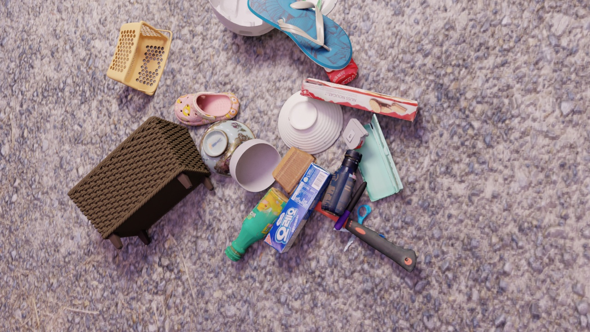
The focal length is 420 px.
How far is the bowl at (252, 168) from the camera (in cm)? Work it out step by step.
Edge pixels: (255, 138), (255, 192)
Physical span: about 13.7 cm
Apparent span = 192 - 138 = 54 px
Distance = focal length * physical span / apparent span = 420 * 13.7 / 54 = 106.6 cm
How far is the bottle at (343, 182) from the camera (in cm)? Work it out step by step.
Edge pixels: (357, 151), (330, 213)
Physical span: about 15.9 cm
Apparent span = sqrt((357 - 330)^2 + (213 - 151)^2) = 68 px
Distance = focal length * physical span / apparent span = 420 * 15.9 / 68 = 98.2 cm
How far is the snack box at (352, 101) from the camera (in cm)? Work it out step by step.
Edge pixels: (301, 86), (416, 111)
Physical span: about 28.0 cm
Apparent span = sqrt((416 - 301)^2 + (111 - 86)^2) = 118 px
Distance = focal length * physical span / apparent span = 420 * 28.0 / 118 = 99.7 cm
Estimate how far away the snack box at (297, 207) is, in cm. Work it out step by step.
Edge pixels: (322, 167), (273, 248)
Physical span: about 22.7 cm
Apparent span = sqrt((322 - 273)^2 + (248 - 167)^2) = 95 px
Distance = focal length * physical span / apparent span = 420 * 22.7 / 95 = 100.4 cm
